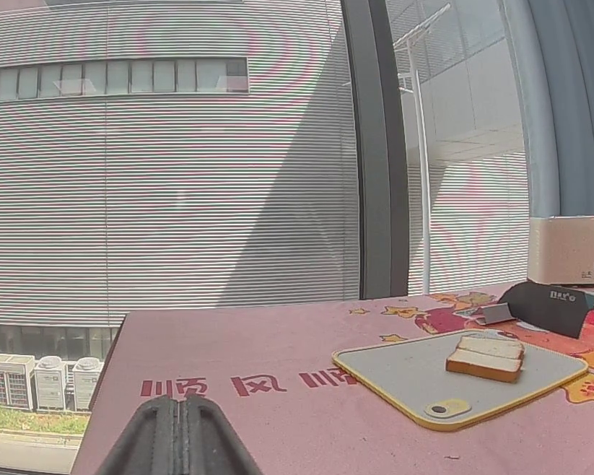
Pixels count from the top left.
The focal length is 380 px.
The spot at pixel (x=33, y=74) has a depth from the camera of 87 cm.
Looking through the camera, the spot at pixel (x=66, y=297) is about 95 cm away.
The spot at pixel (x=520, y=149) lies at roughly 140 cm from the camera.
From where the picture was taken, the spot at pixel (x=97, y=15) is about 92 cm away.
distance from the spot at pixel (x=97, y=15) to the spot at pixel (x=236, y=42) is roughly 45 cm
